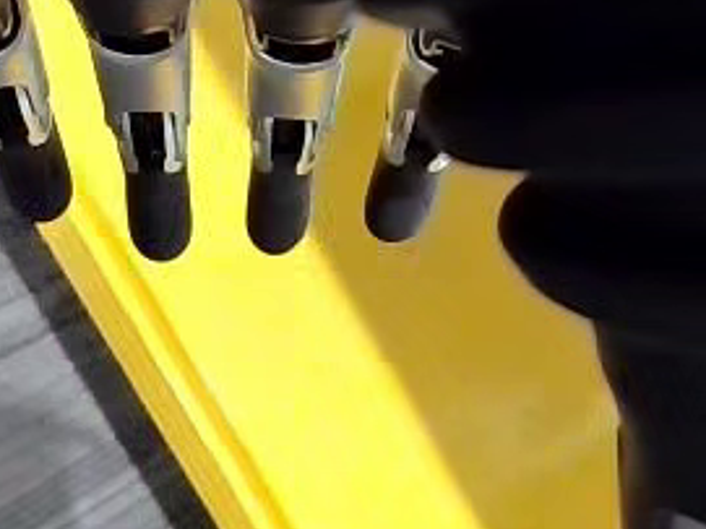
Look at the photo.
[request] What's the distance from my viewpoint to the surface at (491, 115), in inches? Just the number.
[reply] 2.5
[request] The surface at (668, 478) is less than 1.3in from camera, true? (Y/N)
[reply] N
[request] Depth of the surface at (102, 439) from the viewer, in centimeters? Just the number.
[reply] 59.5
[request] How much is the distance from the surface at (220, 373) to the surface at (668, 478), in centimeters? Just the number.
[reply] 35.8
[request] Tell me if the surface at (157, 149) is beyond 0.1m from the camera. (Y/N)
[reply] Y
